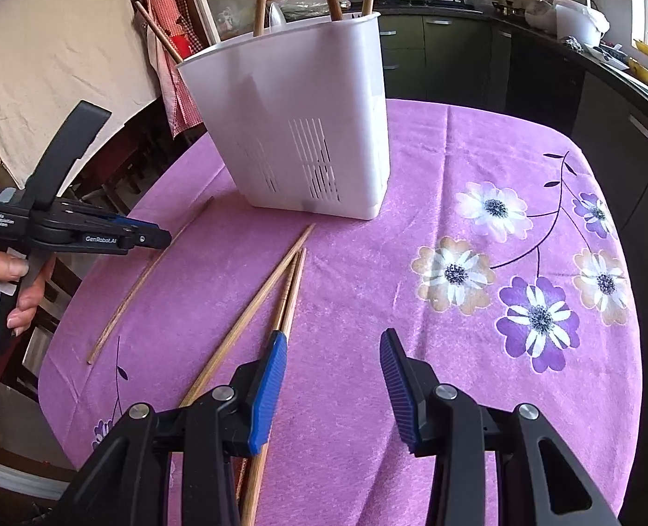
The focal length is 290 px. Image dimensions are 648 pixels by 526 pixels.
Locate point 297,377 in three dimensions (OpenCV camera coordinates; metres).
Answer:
(-0.017, 0.072, 0.170)

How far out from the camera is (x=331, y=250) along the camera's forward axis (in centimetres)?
22.5

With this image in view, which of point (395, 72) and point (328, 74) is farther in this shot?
point (395, 72)

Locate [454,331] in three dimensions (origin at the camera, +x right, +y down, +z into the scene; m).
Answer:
(0.083, 0.043, 0.166)

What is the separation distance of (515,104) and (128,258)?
5.245ft

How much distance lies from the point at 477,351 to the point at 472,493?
13.5cm

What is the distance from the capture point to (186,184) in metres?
0.343

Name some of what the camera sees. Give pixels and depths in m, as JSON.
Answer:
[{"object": "white bin", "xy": [304, 117], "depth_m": 0.167}, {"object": "pink cloth", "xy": [359, 298], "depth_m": 0.195}, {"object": "loose chopsticks", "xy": [287, 300], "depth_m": 0.204}]

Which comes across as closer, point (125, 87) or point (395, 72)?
point (125, 87)

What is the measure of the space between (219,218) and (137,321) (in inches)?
5.21

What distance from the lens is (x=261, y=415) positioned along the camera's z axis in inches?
3.01

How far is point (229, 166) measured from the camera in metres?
0.237

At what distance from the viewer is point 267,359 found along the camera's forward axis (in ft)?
0.332

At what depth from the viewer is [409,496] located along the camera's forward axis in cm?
11.3

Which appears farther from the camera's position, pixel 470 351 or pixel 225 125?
pixel 225 125

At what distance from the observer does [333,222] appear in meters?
0.243

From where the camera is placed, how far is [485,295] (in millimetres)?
175

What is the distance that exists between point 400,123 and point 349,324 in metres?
0.275
